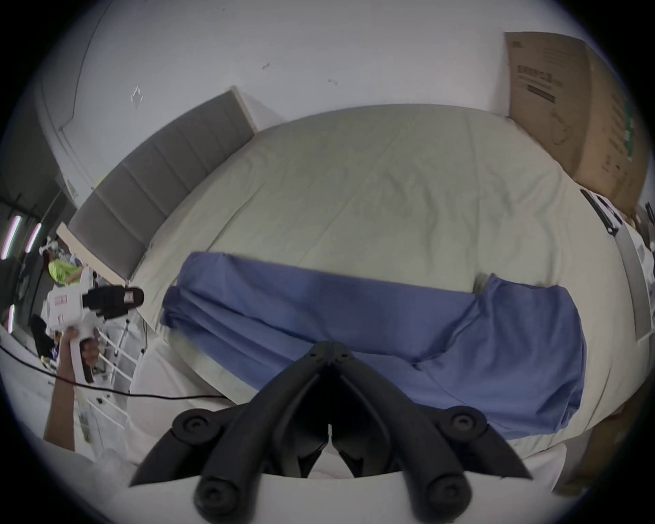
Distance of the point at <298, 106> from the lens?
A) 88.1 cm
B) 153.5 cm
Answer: A
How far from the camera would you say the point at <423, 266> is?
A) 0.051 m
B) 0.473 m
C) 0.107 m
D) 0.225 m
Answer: D
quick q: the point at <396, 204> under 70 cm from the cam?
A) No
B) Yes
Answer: B
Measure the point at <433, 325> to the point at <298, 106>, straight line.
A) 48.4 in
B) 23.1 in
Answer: A
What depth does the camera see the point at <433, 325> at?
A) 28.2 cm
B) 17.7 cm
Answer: B
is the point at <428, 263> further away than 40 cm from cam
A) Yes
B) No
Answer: B
